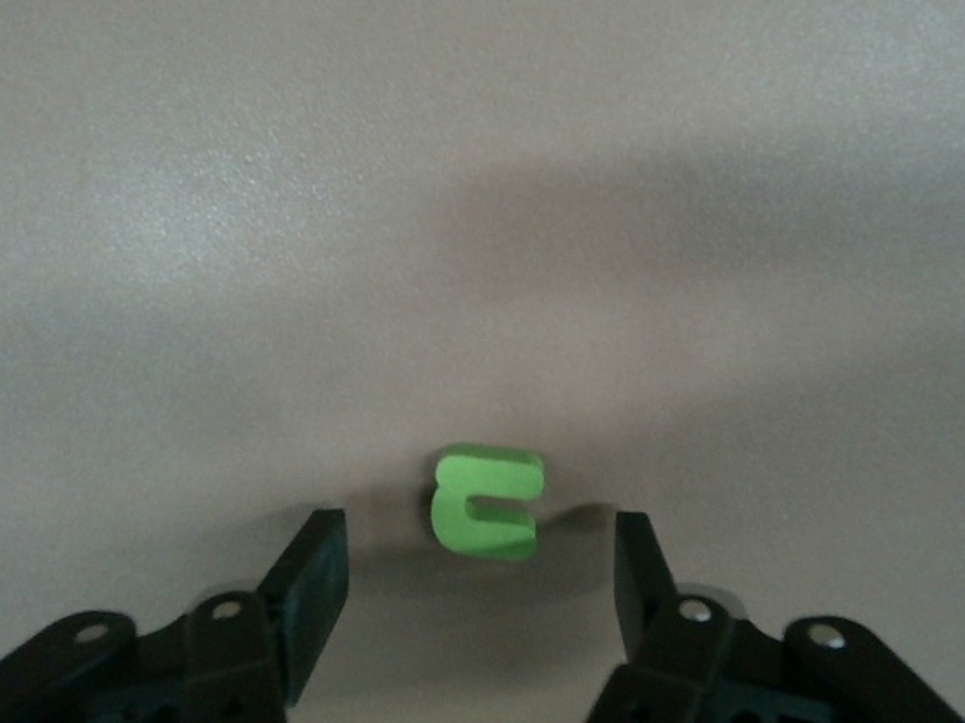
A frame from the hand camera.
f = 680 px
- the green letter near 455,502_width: 0.02 meters
